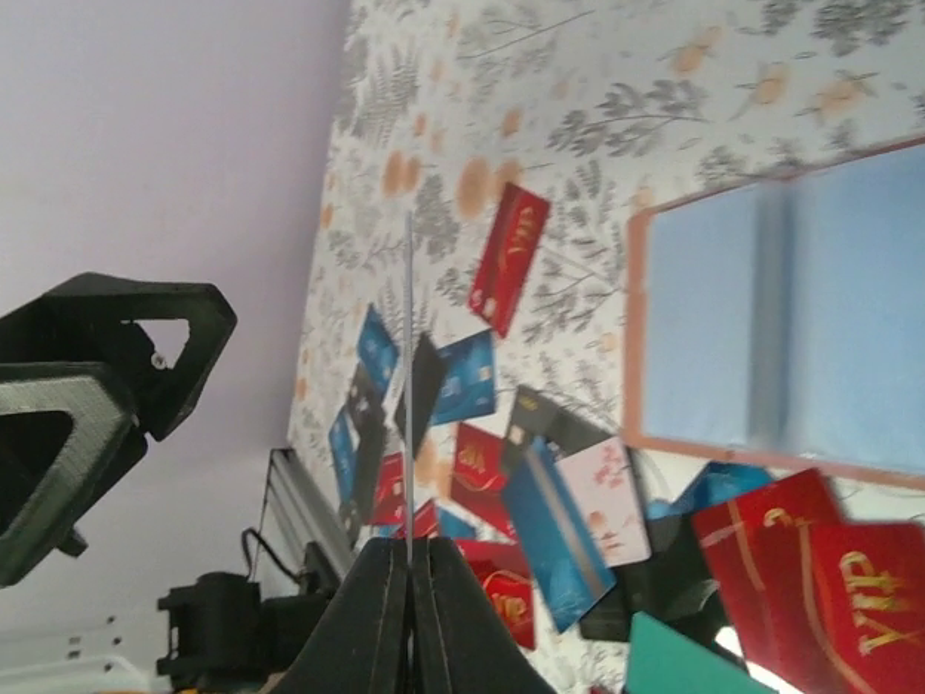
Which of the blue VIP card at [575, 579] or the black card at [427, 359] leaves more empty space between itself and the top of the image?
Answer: the blue VIP card
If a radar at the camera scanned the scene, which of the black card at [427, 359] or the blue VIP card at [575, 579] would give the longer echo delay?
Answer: the black card
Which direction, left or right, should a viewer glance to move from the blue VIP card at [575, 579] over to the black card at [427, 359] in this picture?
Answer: left
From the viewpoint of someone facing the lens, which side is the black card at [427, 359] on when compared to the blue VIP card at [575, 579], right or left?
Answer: right
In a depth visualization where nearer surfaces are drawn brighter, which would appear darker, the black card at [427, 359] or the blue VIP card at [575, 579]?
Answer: the black card
